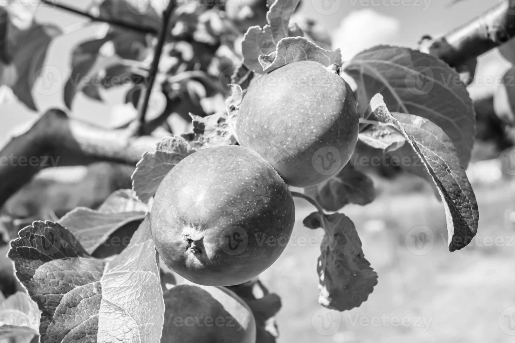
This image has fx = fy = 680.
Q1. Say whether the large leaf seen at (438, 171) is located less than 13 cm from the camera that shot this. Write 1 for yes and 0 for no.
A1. 0

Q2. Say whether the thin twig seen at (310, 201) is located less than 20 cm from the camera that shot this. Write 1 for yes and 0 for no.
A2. 0

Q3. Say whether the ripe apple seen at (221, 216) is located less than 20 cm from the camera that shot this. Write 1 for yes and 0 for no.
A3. 0

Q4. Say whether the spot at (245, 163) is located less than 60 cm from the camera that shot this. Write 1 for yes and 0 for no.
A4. 1

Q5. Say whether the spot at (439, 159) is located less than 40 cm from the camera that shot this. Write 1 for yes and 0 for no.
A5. 1

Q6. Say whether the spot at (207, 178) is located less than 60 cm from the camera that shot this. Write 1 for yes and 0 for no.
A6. 1

